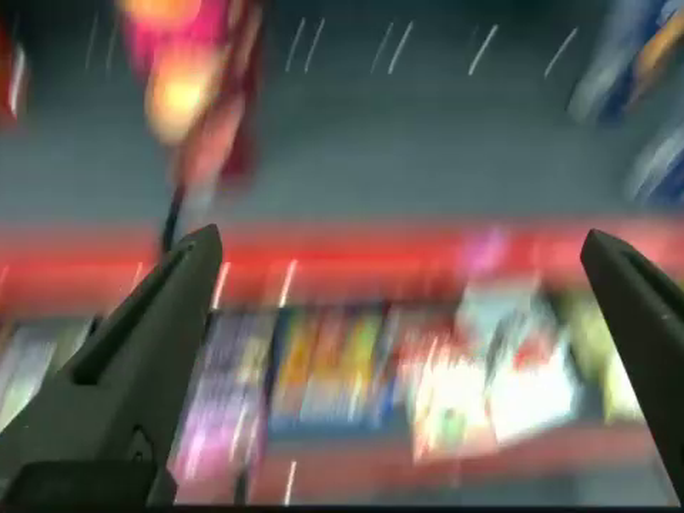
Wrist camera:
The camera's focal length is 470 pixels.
Q1. Please give distance of point x=260, y=431 from point x=20, y=304. Measure in centimeters. A rough figure will do.
A1. 39

Q2. If I'm looking through this camera, how far away is point x=218, y=83? Measure in centimeters. A rough figure will do.
A2. 29

Q3. Estimate the distance between the camera and point x=20, y=304. Measure in centimeters. A rough figure will do.
A3. 33

